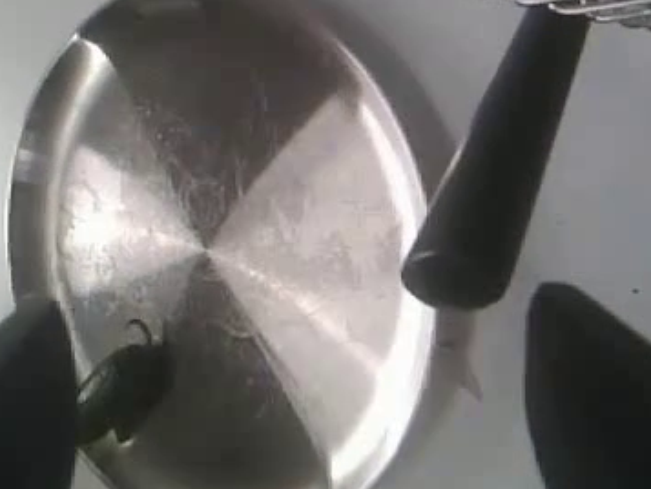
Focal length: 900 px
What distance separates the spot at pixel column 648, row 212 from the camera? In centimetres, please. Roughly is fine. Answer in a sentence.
The spot at pixel column 648, row 212 appears at a camera distance of 32 centimeters.
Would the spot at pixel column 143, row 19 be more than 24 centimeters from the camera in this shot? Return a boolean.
true
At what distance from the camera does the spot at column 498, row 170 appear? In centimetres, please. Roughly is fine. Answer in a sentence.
The estimated depth of the spot at column 498, row 170 from the camera is 17 centimeters.
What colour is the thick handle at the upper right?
The handle is black.
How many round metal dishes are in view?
Just one
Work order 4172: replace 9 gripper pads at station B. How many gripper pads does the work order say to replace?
9 gripper pads
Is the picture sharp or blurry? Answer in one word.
Blurry
